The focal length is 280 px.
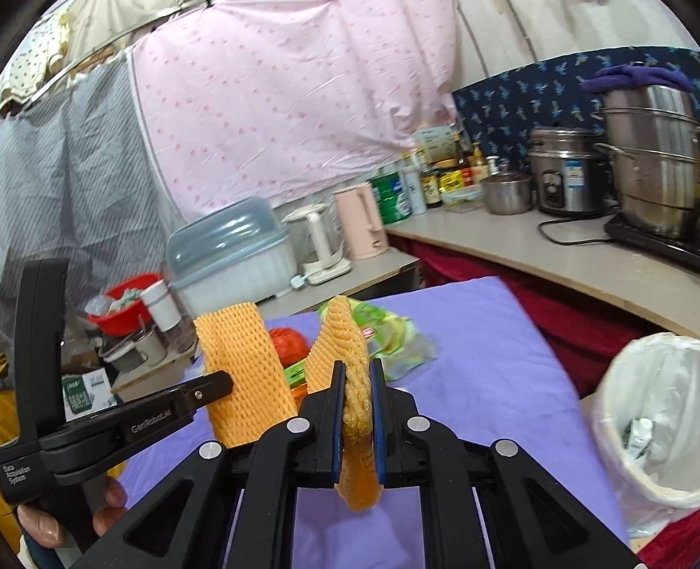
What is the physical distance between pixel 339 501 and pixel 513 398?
229 millimetres

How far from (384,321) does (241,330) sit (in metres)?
0.214

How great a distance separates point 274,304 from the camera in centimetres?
81.9

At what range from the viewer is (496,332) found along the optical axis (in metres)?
0.394

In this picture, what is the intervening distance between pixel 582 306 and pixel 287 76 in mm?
1136

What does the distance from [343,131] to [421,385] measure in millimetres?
961

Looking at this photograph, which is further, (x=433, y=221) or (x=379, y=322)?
(x=433, y=221)

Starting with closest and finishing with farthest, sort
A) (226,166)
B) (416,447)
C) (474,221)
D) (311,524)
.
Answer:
(416,447) < (311,524) < (474,221) < (226,166)

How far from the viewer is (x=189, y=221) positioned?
86.9cm

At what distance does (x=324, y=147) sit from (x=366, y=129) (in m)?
0.191

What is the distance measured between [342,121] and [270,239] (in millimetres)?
559

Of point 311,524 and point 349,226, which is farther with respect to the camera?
point 349,226

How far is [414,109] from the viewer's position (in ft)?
3.461

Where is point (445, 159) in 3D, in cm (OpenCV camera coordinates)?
(42.1, -56.2, 114.1)

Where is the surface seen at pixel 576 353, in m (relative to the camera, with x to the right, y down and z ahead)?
(0.471, 0.137, 0.444)

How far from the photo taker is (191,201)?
2.785 ft

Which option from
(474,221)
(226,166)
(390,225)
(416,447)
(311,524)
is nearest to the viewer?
(416,447)

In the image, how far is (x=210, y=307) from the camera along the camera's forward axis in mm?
778

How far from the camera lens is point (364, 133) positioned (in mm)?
1011

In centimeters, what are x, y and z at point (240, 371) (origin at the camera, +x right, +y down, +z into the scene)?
(-8.2, 6.4, 19.5)

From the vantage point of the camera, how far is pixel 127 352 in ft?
2.205

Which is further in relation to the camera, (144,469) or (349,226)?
(349,226)

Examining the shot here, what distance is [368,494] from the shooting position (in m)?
0.102
